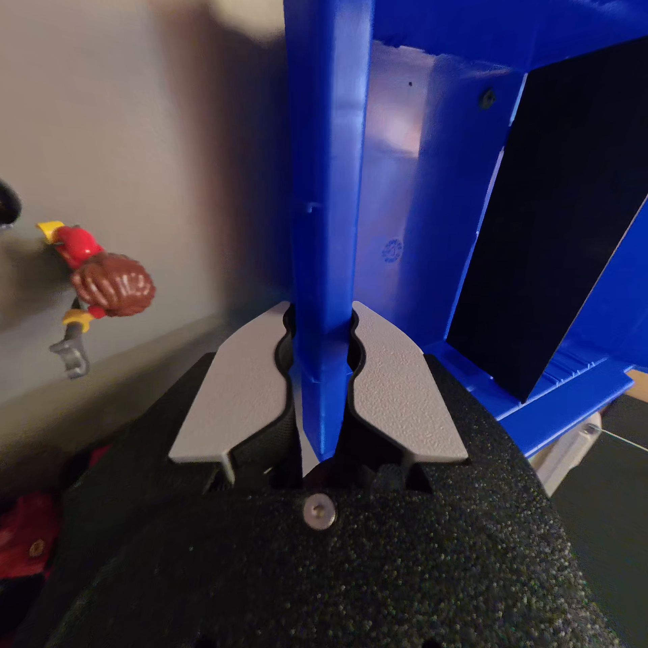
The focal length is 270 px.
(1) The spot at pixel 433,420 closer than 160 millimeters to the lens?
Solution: Yes
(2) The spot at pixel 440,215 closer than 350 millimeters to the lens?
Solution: Yes
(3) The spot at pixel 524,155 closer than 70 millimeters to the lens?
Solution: No
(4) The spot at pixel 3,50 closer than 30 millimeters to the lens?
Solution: No
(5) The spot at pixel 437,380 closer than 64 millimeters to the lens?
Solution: No
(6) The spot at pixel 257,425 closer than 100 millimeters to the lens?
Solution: Yes
